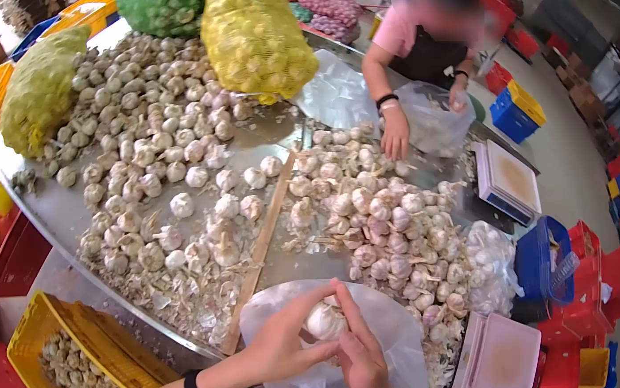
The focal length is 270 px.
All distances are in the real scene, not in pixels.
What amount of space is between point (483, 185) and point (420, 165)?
0.258m

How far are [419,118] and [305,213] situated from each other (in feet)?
1.818

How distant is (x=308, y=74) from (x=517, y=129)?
2.879 metres

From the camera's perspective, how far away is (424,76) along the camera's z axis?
0.892 metres

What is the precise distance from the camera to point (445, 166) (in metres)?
0.964

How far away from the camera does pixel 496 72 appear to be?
284.2 centimetres

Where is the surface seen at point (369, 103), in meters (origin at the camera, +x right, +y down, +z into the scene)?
(0.217, -0.331, 0.937)

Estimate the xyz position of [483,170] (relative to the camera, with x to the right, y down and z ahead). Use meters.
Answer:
(0.660, -0.090, 0.880)

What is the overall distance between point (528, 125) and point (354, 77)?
2.674 meters

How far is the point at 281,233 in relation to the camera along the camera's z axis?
2.211 ft

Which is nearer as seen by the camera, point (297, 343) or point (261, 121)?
point (297, 343)

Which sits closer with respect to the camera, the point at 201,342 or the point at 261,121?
the point at 201,342

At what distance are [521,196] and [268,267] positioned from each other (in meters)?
0.972

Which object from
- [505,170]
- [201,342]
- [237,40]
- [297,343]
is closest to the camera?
[297,343]

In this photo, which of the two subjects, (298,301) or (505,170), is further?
(505,170)

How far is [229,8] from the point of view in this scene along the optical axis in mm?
710

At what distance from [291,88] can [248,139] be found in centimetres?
20.1

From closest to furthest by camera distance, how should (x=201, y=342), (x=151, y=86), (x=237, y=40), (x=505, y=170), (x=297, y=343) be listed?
1. (x=297, y=343)
2. (x=201, y=342)
3. (x=237, y=40)
4. (x=151, y=86)
5. (x=505, y=170)

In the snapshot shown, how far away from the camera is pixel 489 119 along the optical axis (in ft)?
8.220

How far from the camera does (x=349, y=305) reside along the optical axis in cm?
29.8

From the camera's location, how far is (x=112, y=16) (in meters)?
1.430

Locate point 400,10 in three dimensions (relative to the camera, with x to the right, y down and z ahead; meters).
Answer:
(0.311, -0.622, 0.731)

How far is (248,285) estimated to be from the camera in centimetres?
58.1
